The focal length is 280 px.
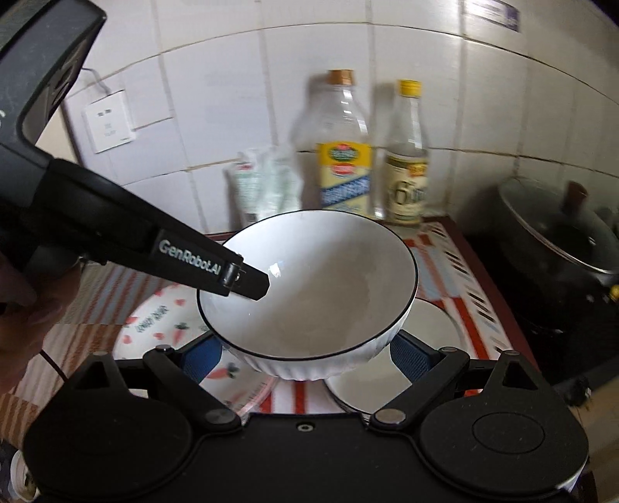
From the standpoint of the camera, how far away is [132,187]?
1.434 ft

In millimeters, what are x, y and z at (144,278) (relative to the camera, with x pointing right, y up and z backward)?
(-263, -16, -428)

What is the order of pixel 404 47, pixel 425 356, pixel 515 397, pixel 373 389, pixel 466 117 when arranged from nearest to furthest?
1. pixel 515 397
2. pixel 425 356
3. pixel 373 389
4. pixel 404 47
5. pixel 466 117

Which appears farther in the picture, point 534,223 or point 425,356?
point 534,223

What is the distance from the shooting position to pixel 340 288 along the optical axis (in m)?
0.17

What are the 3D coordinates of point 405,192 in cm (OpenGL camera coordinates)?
(14.8, 11.0, -38.6)

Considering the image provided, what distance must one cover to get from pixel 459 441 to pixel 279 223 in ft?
0.51

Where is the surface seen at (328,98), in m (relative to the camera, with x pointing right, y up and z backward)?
(0.036, 0.242, -0.358)

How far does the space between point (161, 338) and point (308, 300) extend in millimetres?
237

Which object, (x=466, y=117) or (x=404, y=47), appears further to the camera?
(x=466, y=117)

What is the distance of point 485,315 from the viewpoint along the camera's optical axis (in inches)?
12.23

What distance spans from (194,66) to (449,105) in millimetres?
389

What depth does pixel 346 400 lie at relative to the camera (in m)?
0.25

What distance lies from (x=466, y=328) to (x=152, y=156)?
20.76 inches

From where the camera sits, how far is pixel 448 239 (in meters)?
0.43

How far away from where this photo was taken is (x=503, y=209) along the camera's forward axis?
32.8cm

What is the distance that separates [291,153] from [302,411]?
35.0cm

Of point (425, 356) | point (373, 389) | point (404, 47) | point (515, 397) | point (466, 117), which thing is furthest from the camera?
point (466, 117)

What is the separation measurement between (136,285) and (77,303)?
134 millimetres

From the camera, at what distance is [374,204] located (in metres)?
0.47

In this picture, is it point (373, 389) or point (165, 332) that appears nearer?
point (373, 389)

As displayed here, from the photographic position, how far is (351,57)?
12.47 inches

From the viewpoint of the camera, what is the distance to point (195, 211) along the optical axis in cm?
47.9
